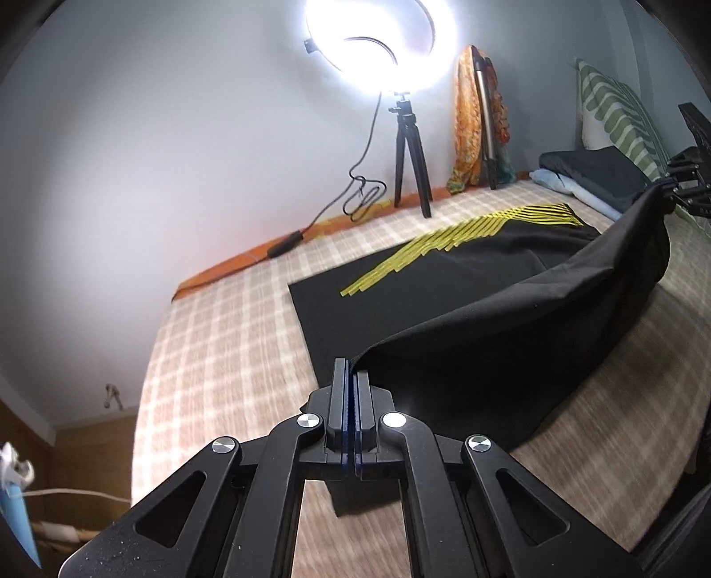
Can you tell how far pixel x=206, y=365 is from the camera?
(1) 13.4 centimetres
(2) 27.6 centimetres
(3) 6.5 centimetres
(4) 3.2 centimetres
2
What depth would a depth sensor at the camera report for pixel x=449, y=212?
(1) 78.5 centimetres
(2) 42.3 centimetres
2
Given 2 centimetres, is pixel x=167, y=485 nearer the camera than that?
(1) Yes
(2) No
2
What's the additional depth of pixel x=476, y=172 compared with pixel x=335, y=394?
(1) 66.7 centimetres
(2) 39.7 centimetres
2
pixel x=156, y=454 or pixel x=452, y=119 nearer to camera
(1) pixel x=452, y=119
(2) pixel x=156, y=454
2
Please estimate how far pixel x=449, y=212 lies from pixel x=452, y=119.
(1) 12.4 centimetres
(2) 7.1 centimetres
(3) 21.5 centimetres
3
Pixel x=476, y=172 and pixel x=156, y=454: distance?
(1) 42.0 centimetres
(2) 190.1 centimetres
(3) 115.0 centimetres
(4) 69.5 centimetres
4
